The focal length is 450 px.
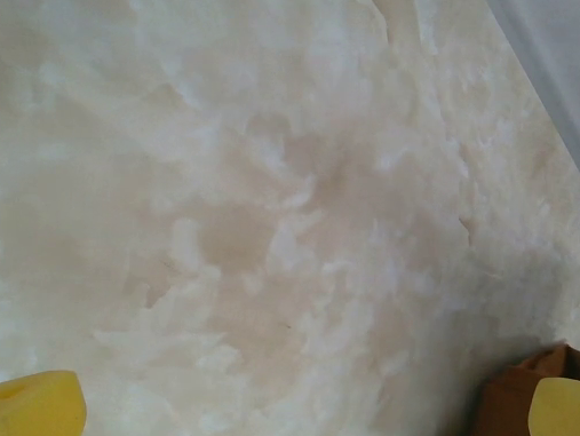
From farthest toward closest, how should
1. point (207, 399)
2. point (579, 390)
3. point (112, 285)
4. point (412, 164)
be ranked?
point (412, 164) → point (207, 399) → point (112, 285) → point (579, 390)

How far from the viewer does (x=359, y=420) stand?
287 millimetres

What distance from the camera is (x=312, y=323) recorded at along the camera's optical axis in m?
0.247

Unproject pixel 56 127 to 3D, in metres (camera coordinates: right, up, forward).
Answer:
(-0.082, 0.032, 0.162)

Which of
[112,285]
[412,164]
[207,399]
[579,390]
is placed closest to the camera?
[579,390]

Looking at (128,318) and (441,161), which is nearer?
(128,318)

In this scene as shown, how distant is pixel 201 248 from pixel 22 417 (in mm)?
126

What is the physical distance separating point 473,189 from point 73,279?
0.249m

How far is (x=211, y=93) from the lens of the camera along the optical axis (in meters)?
0.190

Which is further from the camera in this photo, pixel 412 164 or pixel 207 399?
pixel 412 164

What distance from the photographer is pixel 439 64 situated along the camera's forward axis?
26.1 centimetres

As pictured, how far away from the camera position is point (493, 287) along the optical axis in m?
0.345

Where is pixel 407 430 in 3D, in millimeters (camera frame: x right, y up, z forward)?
(86, -155, 320)

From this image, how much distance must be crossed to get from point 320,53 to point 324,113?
2.8 centimetres

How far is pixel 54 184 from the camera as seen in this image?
0.540 feet

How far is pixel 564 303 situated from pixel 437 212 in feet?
0.780

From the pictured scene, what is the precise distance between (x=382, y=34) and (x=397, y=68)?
0.065 ft

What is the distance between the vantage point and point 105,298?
183 mm

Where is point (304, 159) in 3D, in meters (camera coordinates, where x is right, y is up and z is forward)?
(0.007, 0.029, 0.223)

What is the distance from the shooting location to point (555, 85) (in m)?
0.336

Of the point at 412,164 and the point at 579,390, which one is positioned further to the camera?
the point at 412,164

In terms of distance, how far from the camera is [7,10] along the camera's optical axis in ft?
0.485

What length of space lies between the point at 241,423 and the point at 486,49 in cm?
26.7
